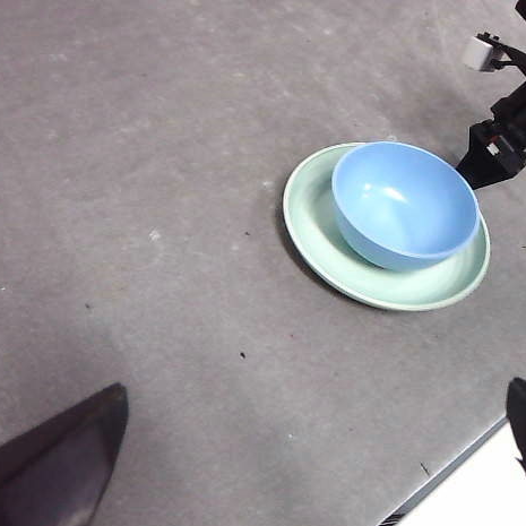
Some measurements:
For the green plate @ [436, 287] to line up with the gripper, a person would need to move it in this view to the left.
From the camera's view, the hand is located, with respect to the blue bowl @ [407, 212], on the left.
